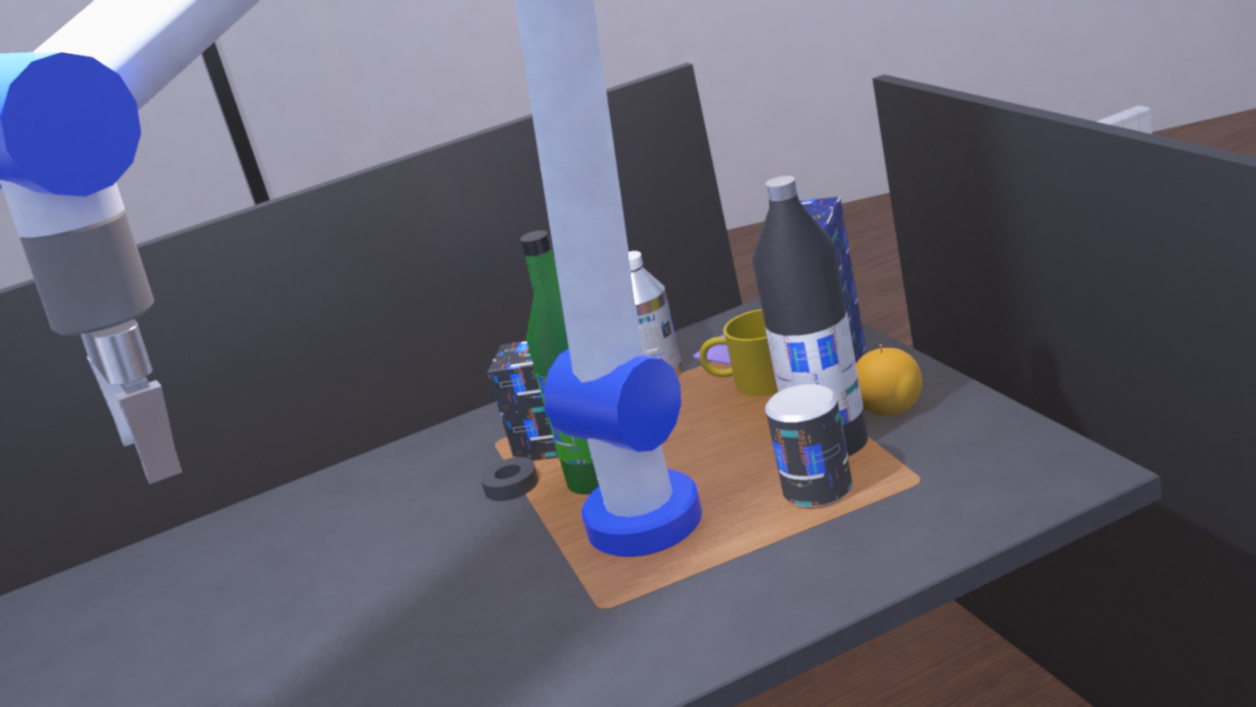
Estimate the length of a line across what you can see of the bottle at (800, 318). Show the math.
Physical size ~ 8.4 cm
Edge pixels: (766, 326), (845, 310)
Size in the image = sqrt((845 - 766)**2 + (326 - 310)**2) = 81 px
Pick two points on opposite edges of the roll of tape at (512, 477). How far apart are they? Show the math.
Physical size ~ 6.3 cm
Edge pixels: (483, 486), (535, 471)
Size in the image = sqrt((535 - 483)**2 + (486 - 471)**2) = 54 px
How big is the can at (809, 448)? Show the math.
Physical size ~ 12.5 cm
Edge pixels: (797, 386), (821, 506)
Size in the image = sqrt((821 - 797)**2 + (506 - 386)**2) = 122 px
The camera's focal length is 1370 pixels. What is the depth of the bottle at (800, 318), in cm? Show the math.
Distance from the camera = focal length * physical size / size in the image = 1370 * 8.4 / 81 = 142.1 cm
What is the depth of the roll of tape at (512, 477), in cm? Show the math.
Distance from the camera = focal length * physical size / size in the image = 1370 * 6.3 / 54 = 159.8 cm
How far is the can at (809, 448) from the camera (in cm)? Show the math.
Distance from the camera = focal length * physical size / size in the image = 1370 * 12.5 / 122 = 140.4 cm
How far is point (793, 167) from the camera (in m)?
4.05
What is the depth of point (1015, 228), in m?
1.74
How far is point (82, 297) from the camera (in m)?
0.95
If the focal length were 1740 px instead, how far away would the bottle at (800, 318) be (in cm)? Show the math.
Distance from the camera = focal length * physical size / size in the image = 1740 * 8.4 / 81 = 180.4 cm
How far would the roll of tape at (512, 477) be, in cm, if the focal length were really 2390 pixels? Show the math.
Distance from the camera = focal length * physical size / size in the image = 2390 * 6.3 / 54 = 278.8 cm
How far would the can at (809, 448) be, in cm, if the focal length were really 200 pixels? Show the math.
Distance from the camera = focal length * physical size / size in the image = 200 * 12.5 / 122 = 20.5 cm
